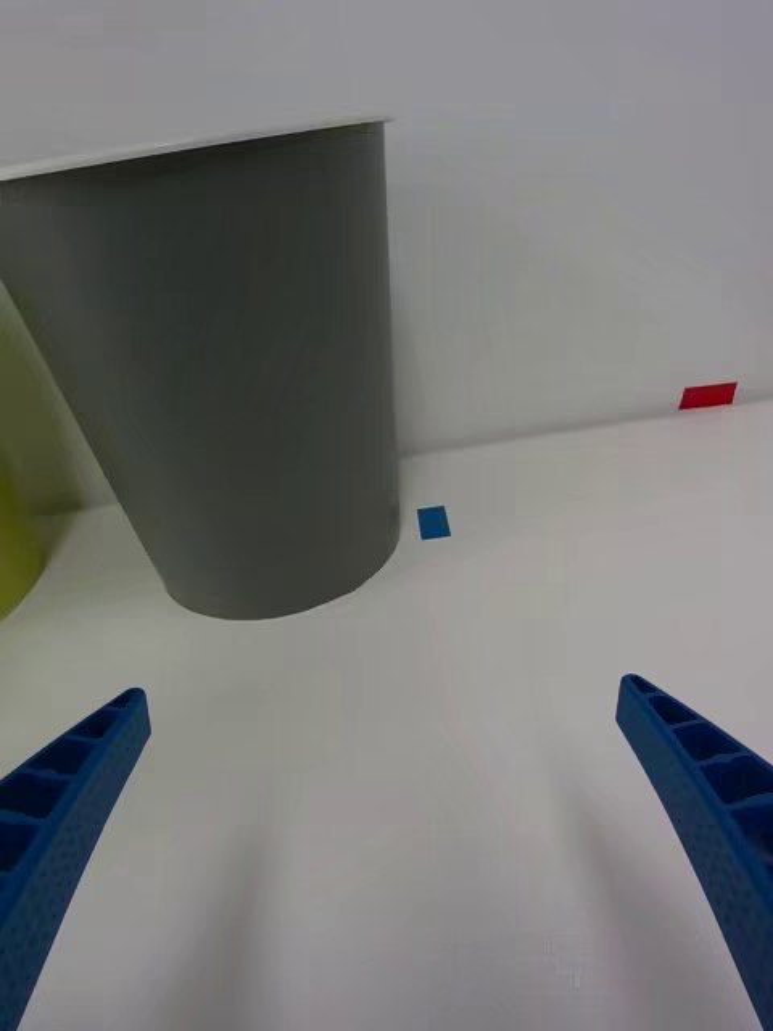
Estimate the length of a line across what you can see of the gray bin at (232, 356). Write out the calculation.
True size ≈ 16.0 cm
Edge pixels: (58, 382), (389, 367)
Size in pixels = √((389 − 58)² + (382 − 367)²) = 331 px
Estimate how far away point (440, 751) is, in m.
0.261
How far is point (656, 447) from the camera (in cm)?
45.9
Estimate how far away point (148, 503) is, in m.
0.316
